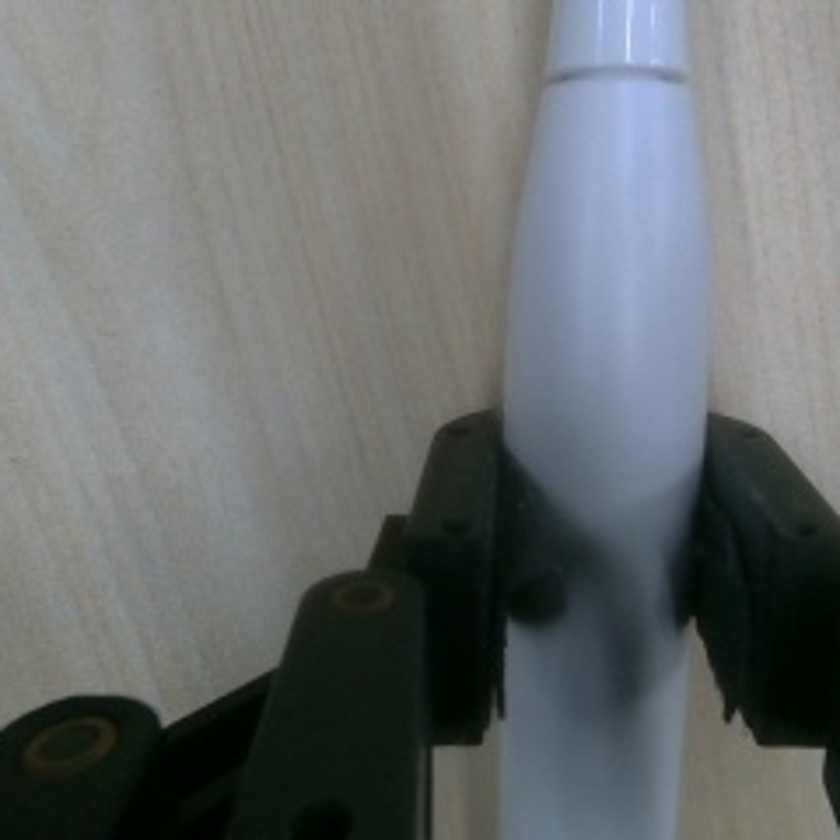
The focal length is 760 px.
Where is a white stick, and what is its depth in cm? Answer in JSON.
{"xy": [610, 313], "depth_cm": 8.2}
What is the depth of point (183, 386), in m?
0.119
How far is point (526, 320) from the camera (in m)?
0.086
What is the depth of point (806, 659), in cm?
7.4
